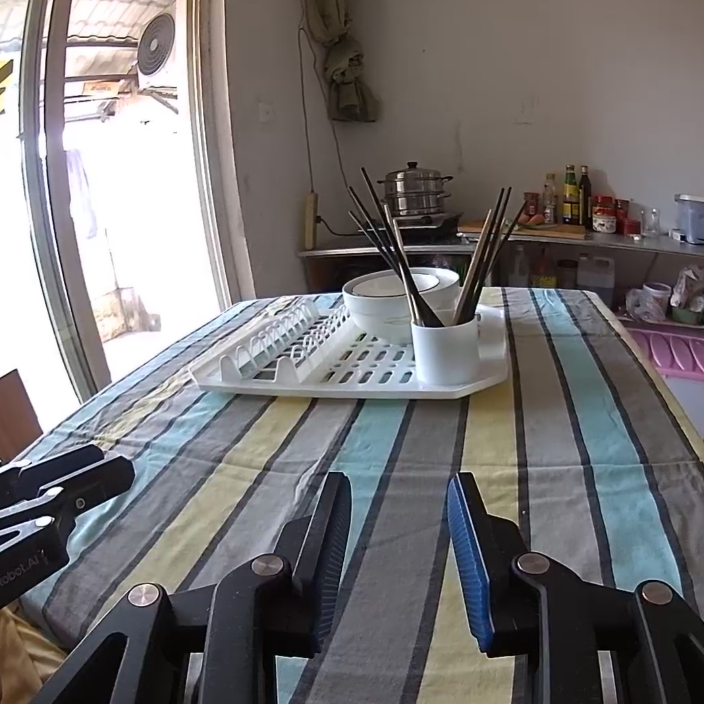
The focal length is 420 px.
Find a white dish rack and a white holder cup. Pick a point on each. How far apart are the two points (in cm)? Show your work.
White dish rack: pixel (333, 365), depth ≈ 49.4 cm
White holder cup: pixel (445, 353), depth ≈ 39.5 cm
Offset in the image plane ≈ 12.3 cm
Depth offset = 49.4 - 39.5 = 9.9 cm
Straight-line distance = √(offset in the image plane² + depth offset²) = √(12.3² + 9.9²) = 15.8 cm
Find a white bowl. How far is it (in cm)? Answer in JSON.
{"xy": [374, 298], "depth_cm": 47.8}
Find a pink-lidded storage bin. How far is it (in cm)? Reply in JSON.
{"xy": [693, 368], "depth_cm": 115.9}
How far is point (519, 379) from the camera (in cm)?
43.2
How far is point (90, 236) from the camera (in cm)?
210.7
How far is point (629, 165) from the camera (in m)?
1.328
